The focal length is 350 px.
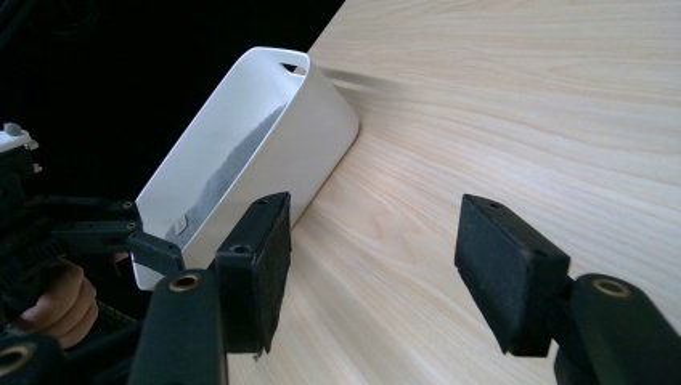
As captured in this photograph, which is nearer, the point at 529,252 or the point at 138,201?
the point at 529,252

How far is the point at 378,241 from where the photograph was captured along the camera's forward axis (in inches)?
11.79

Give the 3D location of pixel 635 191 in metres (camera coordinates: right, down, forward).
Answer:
(0.170, -0.001, 0.198)

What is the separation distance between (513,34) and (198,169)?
0.402 meters

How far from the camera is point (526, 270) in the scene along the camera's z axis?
2.71 inches

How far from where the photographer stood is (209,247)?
31.5cm

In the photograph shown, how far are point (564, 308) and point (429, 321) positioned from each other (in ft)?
0.614

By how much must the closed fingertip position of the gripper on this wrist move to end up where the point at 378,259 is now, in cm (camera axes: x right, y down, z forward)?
(2.4, 4.6, 17.8)

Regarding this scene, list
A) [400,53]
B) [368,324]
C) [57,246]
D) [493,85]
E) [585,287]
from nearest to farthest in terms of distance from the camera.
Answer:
[585,287] < [57,246] < [368,324] < [493,85] < [400,53]

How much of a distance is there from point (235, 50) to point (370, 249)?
2.915 ft

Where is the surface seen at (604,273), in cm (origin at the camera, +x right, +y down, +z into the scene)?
(14.6, 4.4, 19.0)

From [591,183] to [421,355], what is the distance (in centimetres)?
15.4

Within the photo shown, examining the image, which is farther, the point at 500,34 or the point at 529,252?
the point at 500,34

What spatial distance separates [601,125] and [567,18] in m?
0.114

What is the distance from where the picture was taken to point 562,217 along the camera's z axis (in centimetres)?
21.6

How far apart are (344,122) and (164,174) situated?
0.855 feet

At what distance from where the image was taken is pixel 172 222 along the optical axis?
477 mm

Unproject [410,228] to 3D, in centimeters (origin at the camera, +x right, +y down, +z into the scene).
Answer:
(5.8, 2.8, 28.4)

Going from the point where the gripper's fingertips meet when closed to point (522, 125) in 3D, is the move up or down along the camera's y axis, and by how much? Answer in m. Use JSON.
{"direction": "up", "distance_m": 0.060}

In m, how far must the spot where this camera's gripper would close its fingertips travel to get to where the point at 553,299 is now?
0.057

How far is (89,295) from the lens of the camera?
0.254 m

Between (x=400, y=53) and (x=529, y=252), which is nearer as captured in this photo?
(x=529, y=252)

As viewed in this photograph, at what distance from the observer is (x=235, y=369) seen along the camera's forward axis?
1.100 feet

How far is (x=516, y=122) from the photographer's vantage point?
267 mm

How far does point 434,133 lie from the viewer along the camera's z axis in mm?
315

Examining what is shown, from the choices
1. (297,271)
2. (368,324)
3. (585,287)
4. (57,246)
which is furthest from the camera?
(297,271)

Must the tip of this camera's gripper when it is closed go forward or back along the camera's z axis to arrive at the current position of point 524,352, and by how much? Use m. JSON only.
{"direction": "back", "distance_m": 0.039}
